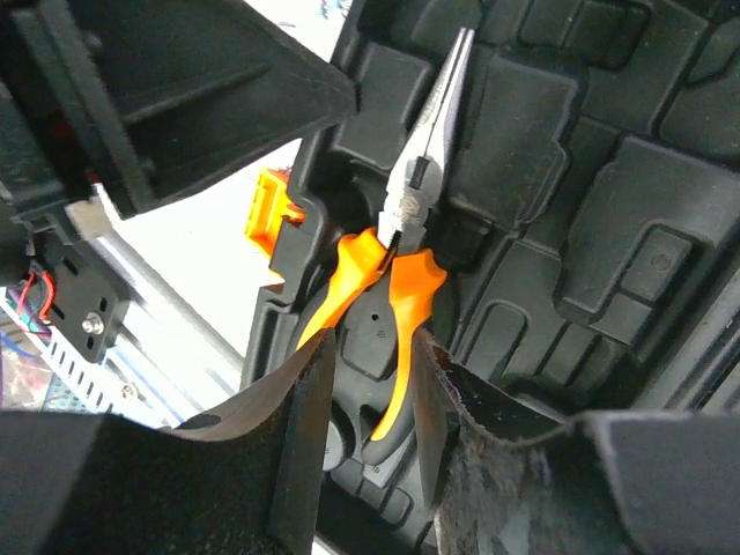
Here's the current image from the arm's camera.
**Question:** Distance of the small orange latch at column 263, row 202 from the gripper fingertips? Answer in millimetres.
**Answer:** Around 101 mm

**Question:** Hey, is the pliers at column 414, row 187 within 110 mm of your fingertips right now?
**Answer:** Yes

